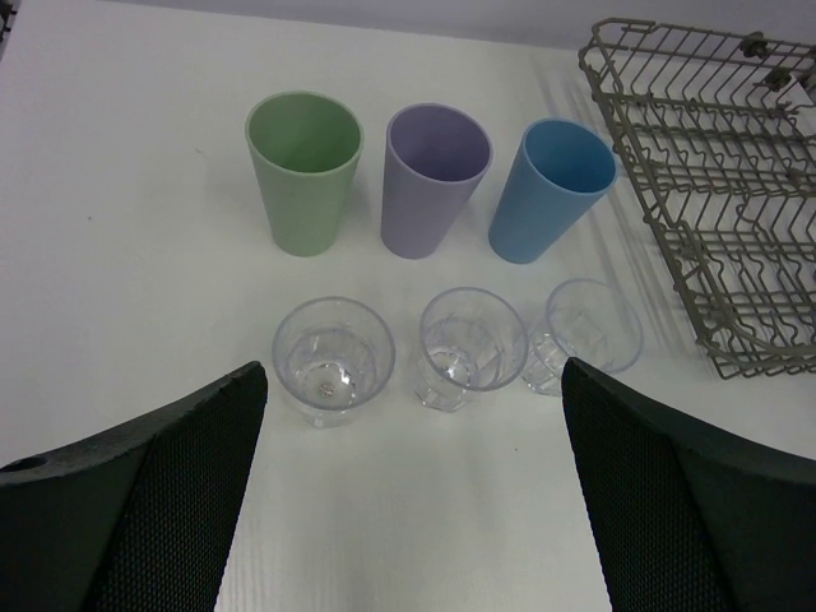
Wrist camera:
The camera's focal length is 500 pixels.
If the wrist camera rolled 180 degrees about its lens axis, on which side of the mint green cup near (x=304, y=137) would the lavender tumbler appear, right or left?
left
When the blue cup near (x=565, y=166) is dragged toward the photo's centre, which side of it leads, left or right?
left
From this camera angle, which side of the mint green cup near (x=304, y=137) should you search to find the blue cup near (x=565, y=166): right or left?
right
